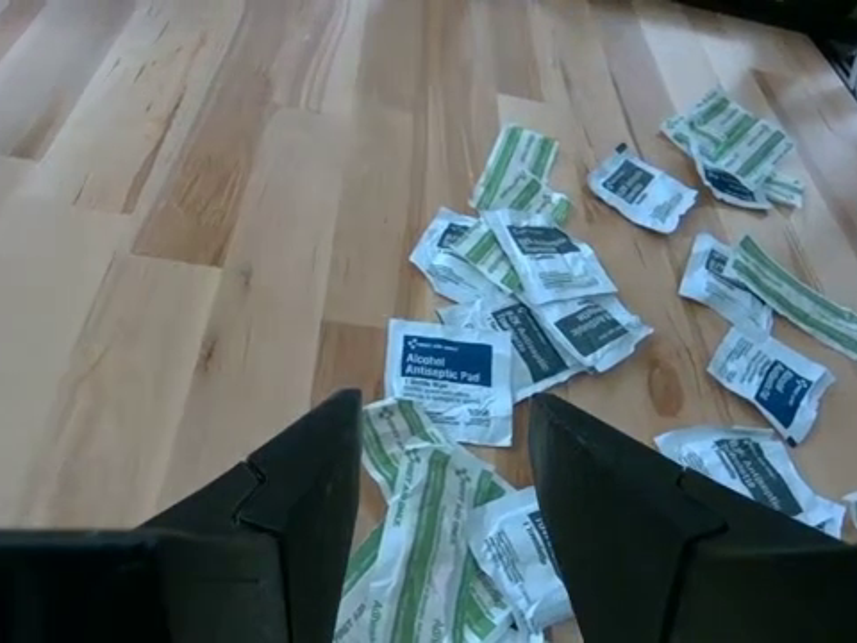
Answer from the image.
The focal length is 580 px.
the pale green-striped strip packet near column 840, row 327 fingertip range: 293 mm
jaw tips to the white antiseptic pad packet near column 447, row 363 forward along the gripper's axis: 120 mm
